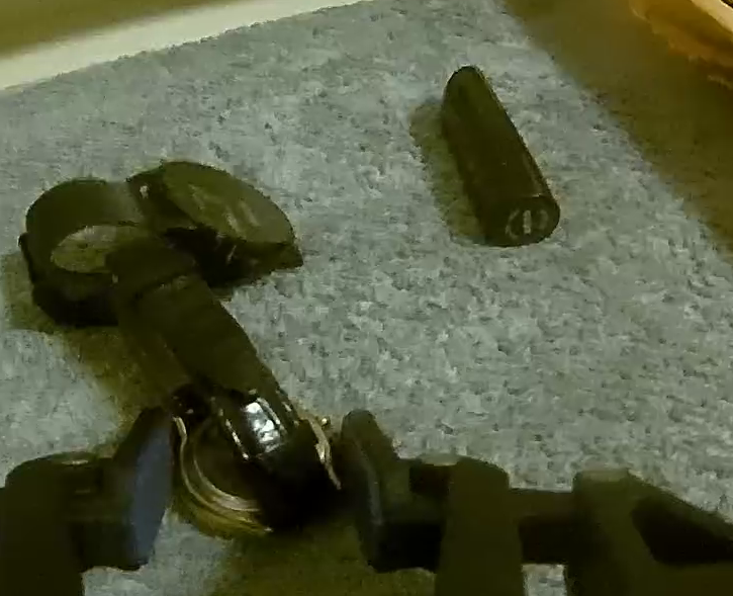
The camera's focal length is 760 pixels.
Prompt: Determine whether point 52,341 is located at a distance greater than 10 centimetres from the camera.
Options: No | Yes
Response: Yes

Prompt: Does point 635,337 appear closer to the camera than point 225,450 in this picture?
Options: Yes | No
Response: No

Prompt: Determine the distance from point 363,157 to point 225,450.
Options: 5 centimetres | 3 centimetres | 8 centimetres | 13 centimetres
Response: 13 centimetres

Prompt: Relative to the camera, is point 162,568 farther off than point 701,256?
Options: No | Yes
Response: No

